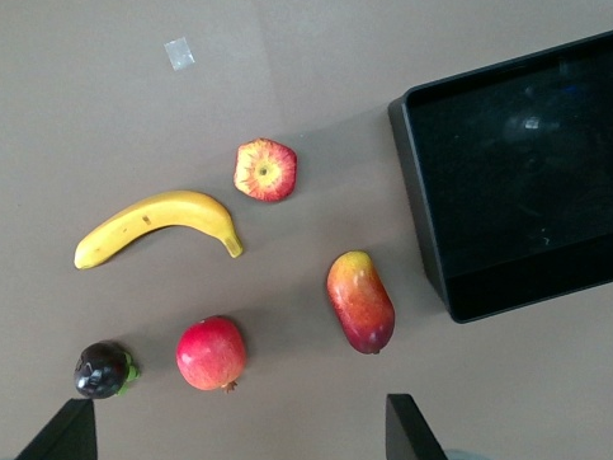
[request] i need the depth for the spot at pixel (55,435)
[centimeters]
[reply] 12.2 cm
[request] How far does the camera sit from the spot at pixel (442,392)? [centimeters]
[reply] 63.5 cm
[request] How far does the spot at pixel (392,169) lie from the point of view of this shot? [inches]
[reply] 22.4 in
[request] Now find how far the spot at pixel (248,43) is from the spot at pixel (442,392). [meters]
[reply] 0.481 m
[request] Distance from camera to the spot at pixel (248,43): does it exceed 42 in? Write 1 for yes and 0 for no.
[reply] 0
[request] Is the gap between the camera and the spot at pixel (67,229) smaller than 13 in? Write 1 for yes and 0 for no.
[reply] 0
